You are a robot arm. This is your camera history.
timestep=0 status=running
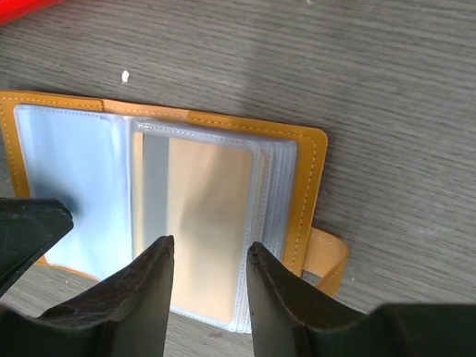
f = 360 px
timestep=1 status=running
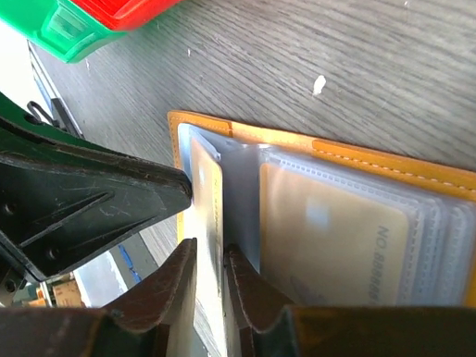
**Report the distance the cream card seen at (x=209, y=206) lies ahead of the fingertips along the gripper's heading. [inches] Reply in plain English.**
Only counting the approach direction, the cream card seen at (x=209, y=206) is forward of the fingertip plane by 0.5 in.

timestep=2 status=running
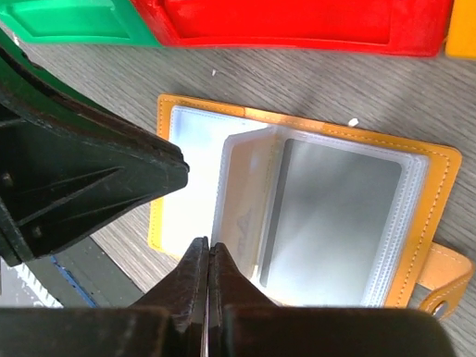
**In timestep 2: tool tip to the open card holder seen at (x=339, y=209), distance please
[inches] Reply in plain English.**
The straight-line distance between the gripper tips and the open card holder seen at (x=339, y=209) is 2.7 in.

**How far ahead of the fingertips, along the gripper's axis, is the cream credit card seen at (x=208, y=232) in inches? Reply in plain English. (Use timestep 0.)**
Moving straight along its axis, the tool tip reaches the level of the cream credit card seen at (x=208, y=232) after 0.4 in.

